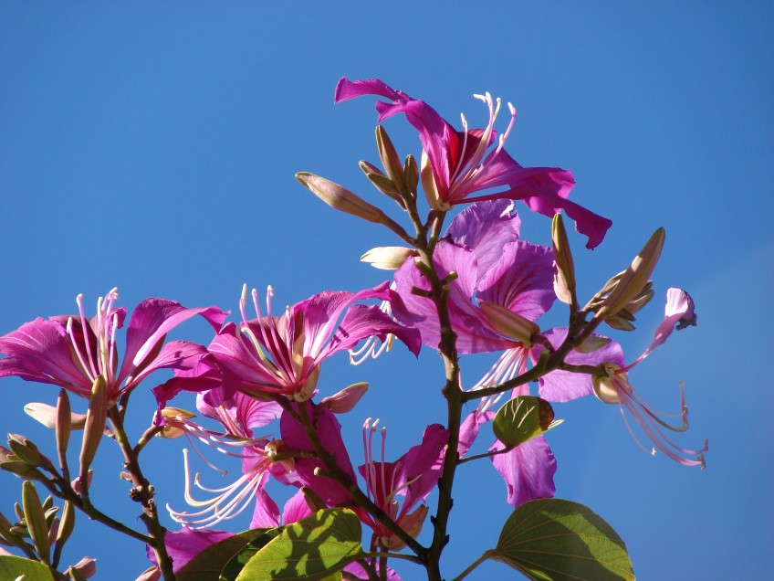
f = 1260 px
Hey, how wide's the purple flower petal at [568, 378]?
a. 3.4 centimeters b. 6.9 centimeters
a.
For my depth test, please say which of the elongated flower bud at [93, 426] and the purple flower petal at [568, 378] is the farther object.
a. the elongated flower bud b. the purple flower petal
b.
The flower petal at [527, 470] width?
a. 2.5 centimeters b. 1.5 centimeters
a.
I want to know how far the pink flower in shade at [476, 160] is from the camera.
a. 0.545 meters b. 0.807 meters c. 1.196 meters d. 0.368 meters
a.
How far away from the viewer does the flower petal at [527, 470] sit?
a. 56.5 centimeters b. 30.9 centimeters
a.
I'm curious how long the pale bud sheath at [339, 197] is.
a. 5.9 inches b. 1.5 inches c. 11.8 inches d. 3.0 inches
b.
